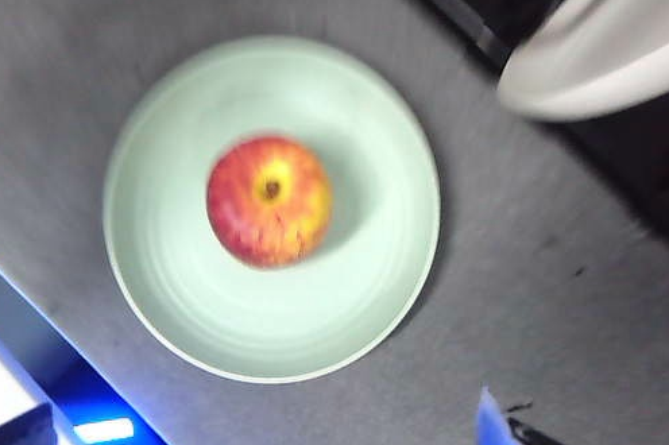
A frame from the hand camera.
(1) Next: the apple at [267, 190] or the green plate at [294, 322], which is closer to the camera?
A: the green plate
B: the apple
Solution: B: the apple
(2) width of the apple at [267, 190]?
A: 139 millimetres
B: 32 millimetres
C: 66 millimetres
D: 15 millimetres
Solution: C: 66 millimetres
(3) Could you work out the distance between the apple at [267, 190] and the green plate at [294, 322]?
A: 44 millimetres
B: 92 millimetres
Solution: B: 92 millimetres
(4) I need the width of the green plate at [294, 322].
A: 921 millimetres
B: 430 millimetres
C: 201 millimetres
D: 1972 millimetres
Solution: C: 201 millimetres
